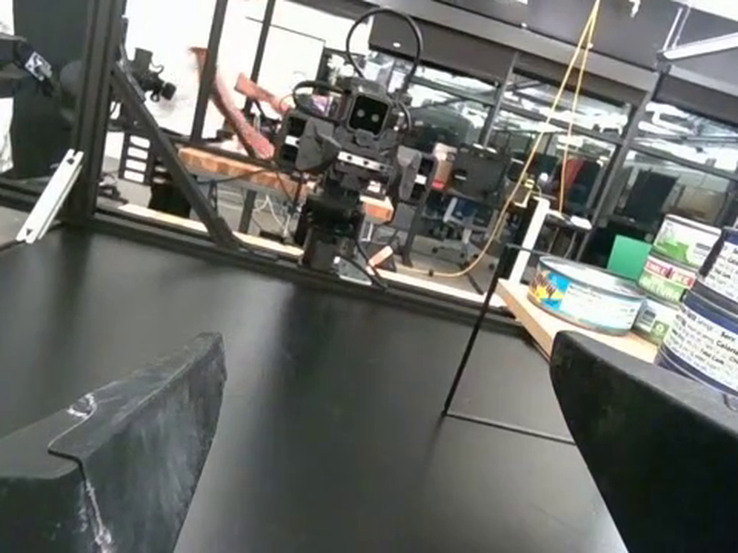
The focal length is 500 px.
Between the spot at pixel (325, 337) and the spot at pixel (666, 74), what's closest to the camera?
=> the spot at pixel (325, 337)
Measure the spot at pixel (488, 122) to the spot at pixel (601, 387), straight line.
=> 4.20 m
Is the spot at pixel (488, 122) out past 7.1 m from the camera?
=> no
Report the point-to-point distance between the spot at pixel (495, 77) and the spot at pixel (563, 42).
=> 0.60 m
